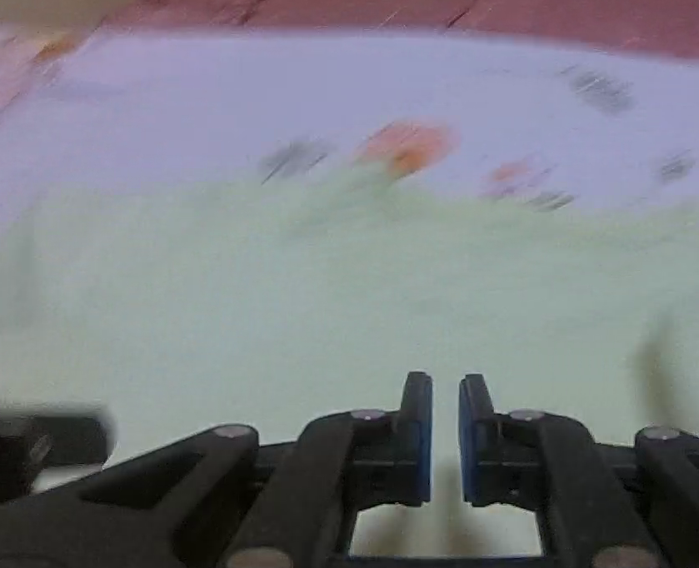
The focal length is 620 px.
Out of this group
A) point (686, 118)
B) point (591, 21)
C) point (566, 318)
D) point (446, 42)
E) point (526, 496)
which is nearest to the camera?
point (526, 496)

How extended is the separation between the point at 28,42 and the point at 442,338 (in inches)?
23.15

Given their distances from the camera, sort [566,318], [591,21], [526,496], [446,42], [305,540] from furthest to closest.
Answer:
[591,21]
[446,42]
[566,318]
[526,496]
[305,540]

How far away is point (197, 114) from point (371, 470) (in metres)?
0.362

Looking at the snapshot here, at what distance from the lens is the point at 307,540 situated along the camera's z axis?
6.5cm

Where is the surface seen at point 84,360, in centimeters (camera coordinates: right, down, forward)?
(-11.8, 3.4, 25.6)

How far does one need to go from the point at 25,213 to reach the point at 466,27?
3.316 feet

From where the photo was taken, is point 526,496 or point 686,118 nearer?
point 526,496

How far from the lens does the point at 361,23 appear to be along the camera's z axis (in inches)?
52.55

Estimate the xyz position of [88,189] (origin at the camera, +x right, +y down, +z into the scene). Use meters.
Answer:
(-0.162, -0.055, 0.356)

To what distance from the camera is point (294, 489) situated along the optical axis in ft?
0.253

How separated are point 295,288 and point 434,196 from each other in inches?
3.30

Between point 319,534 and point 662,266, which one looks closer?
point 319,534

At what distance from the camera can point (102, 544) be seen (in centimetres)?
6.1

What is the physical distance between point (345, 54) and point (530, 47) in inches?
5.36

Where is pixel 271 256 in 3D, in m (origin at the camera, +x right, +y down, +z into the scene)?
(-0.036, -0.013, 0.284)

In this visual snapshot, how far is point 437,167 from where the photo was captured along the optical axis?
31.8 centimetres

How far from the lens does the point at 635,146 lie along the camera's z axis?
304 mm

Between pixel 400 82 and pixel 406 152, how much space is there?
8.7 cm

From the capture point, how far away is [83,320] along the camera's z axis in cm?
27.5

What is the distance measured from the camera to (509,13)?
1.153 meters

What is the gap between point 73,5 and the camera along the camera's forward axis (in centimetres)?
137.9

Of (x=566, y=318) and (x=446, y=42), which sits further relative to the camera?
(x=446, y=42)
